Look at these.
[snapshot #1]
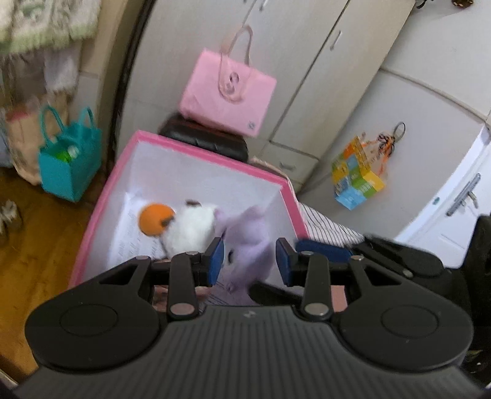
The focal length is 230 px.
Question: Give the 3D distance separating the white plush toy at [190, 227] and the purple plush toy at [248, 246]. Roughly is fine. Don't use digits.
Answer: Ten centimetres.

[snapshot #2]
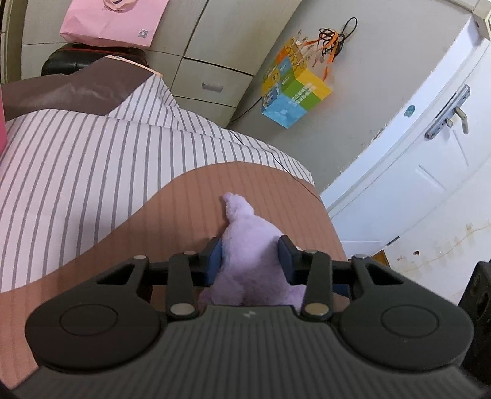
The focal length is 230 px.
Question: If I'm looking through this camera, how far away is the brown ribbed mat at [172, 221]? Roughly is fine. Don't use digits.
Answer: Seventeen centimetres.

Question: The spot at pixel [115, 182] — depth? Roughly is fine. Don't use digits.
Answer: Seventeen centimetres.

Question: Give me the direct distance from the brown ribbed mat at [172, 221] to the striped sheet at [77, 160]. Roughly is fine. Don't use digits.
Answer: Ten centimetres.

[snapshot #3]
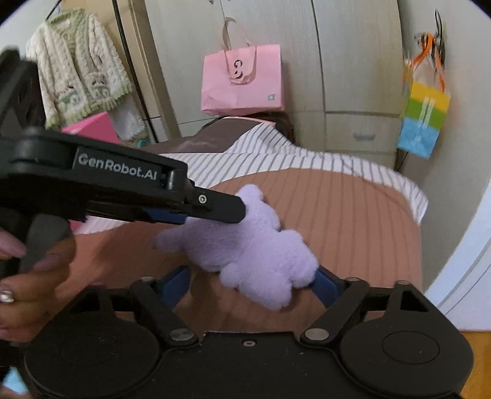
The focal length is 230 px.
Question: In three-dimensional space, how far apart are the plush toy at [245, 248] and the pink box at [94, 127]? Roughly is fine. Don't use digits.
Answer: Twenty-eight centimetres.

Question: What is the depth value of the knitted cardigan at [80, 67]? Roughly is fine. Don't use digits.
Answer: Seventy centimetres.

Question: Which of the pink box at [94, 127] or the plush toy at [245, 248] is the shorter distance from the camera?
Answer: The plush toy.

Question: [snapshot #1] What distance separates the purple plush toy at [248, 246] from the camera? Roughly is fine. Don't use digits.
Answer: Fifteen centimetres.

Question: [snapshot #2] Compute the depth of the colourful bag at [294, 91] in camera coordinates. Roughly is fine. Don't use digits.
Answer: Fifty-eight centimetres.

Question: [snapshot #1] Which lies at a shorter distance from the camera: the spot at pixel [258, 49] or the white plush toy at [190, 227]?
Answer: The white plush toy at [190, 227].

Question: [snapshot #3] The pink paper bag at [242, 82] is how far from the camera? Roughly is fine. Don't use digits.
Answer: Seventy-two centimetres.

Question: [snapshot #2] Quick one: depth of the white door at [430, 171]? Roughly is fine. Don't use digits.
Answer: Sixty-five centimetres.

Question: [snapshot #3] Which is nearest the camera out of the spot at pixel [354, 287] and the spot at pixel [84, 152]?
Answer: The spot at pixel [84, 152].

